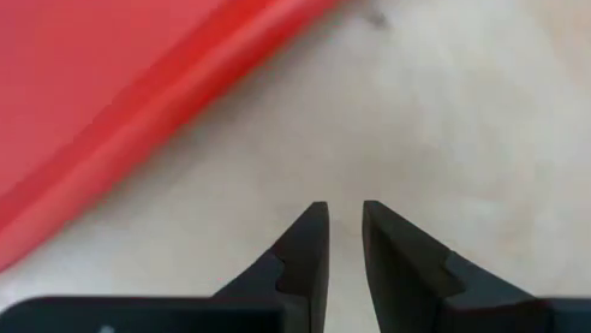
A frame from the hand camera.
Question: I'm trying to figure out how much farther back pixel 369,167 is than pixel 428,290. Any idea? Round it. Tell me briefly.
Answer: I'd say 0.06 m.

Question: Between pixel 369,167 and pixel 465,216, what's the distance? Round it. Tell me briefly.
Answer: About 0.03 m apart.

Question: does the camera sit more than 0.05 m from pixel 296,158
Answer: Yes

Question: Pixel 500,245 — depth? Round it. Tell me briefly.
Answer: Maybe 0.12 m.

Question: Give the depth of pixel 465,216 relative to the camera. Round it. Tell me briefly.
Answer: 0.12 m or so.

Question: how far away is pixel 5,232 from the camera in this shot
Round it. Tell me briefly.
Answer: Estimated at 0.11 m.

Question: Taking 0.21 m as the threshold, is pixel 101,91 beyond it from the camera?
Answer: No

